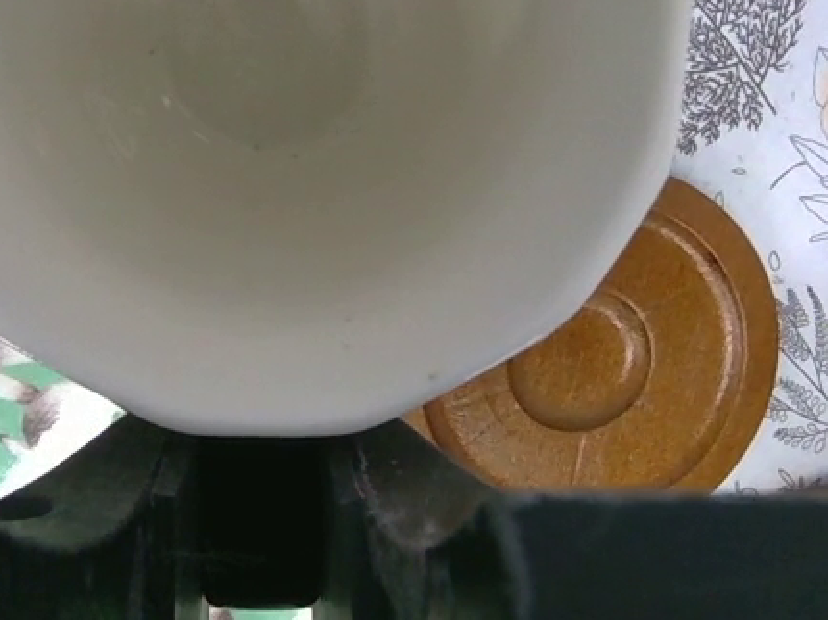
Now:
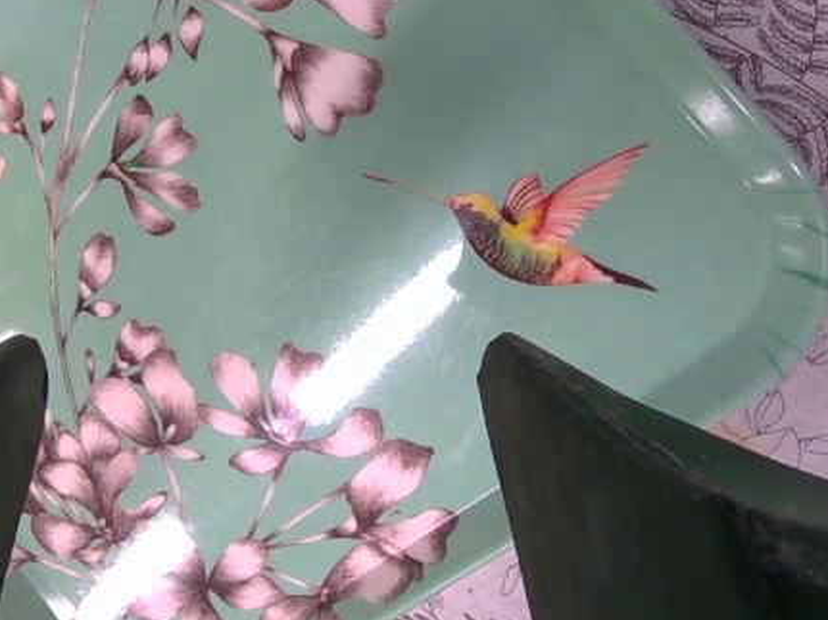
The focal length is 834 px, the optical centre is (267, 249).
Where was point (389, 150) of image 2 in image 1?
out of view
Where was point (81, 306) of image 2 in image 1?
out of view
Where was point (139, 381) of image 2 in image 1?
out of view
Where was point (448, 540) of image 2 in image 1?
out of view
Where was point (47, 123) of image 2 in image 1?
out of view
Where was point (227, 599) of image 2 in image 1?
out of view
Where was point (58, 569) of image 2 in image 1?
out of view
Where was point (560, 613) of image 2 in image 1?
on the gripper
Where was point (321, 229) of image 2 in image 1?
out of view
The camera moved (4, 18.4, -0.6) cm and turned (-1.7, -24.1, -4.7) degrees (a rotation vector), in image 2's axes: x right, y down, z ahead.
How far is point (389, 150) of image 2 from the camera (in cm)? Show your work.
Match in image 1: out of view, so can't triangulate
Depth ≈ 24.4 cm
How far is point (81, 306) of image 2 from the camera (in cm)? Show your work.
Match in image 1: out of view, so can't triangulate
Depth ≈ 29.3 cm
